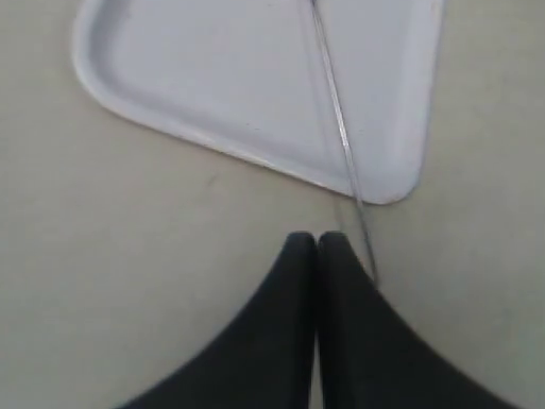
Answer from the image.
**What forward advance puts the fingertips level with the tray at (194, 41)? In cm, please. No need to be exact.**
Looking down the gripper's axis, the fingertips are behind the tray at (194, 41) by 15cm.

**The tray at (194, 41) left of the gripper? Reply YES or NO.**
YES.

